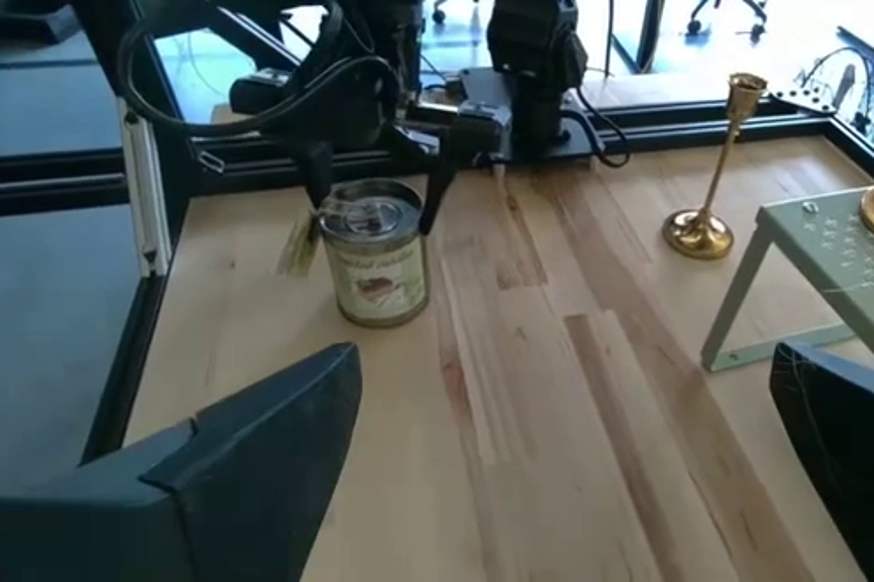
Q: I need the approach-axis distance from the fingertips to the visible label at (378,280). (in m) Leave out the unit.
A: 0.305
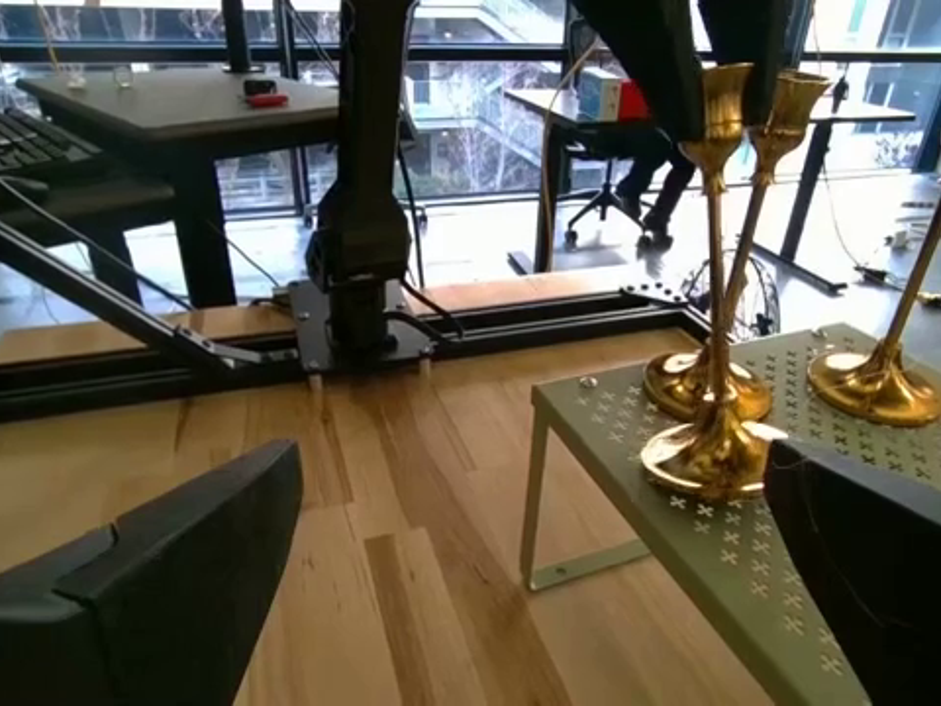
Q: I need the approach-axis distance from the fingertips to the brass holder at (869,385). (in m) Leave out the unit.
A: 0.212
